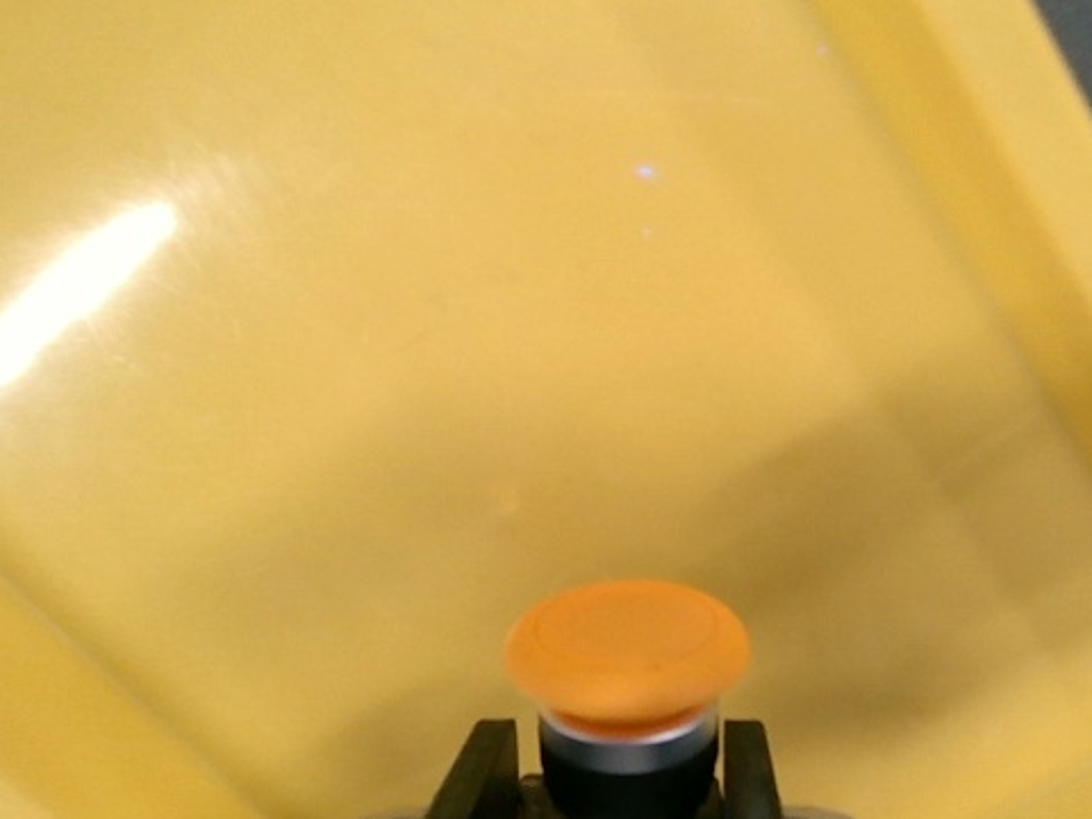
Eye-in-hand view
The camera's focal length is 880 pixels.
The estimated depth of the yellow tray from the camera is 17.8 centimeters.
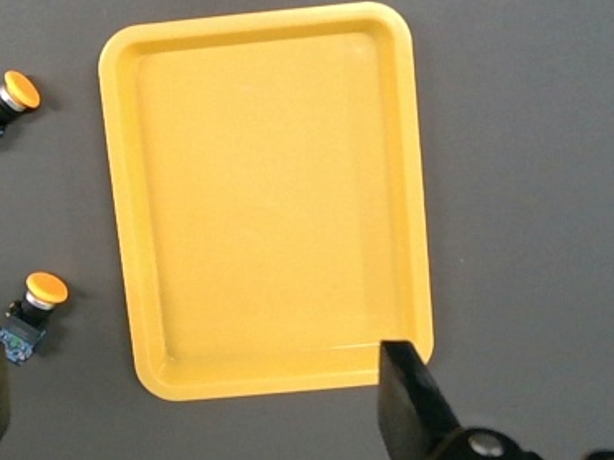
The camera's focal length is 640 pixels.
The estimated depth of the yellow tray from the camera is 56.8 centimeters.
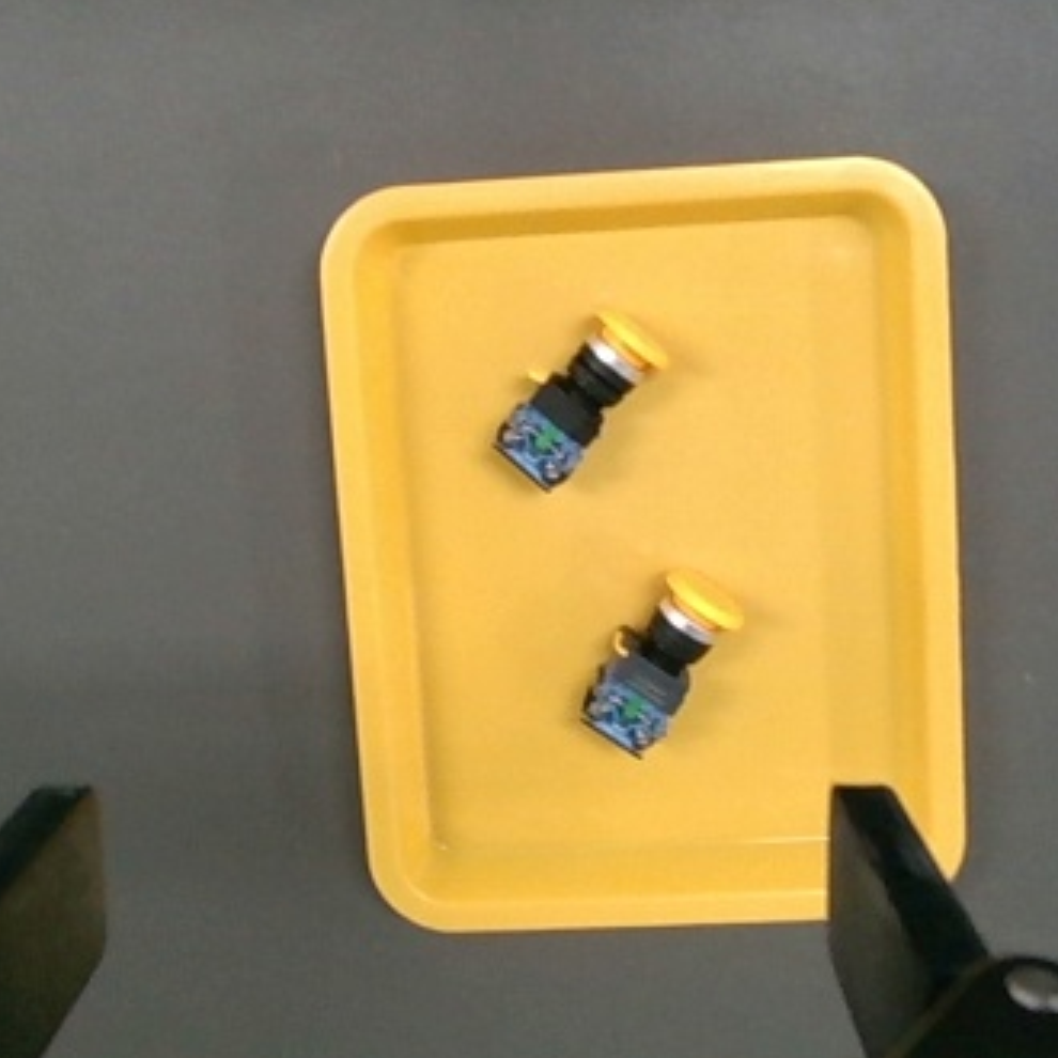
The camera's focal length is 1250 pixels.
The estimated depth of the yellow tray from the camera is 56.0 centimeters.
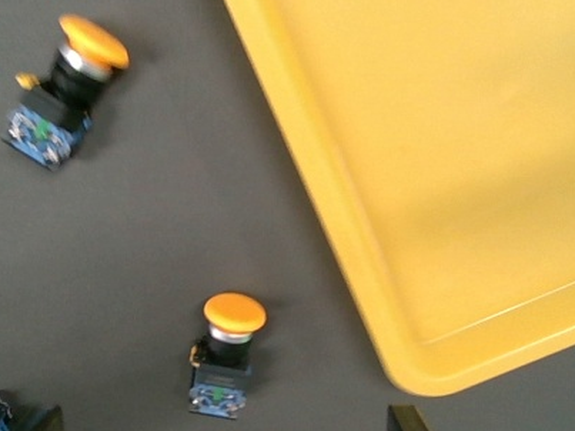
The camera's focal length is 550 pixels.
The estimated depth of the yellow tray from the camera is 32.2 centimeters.
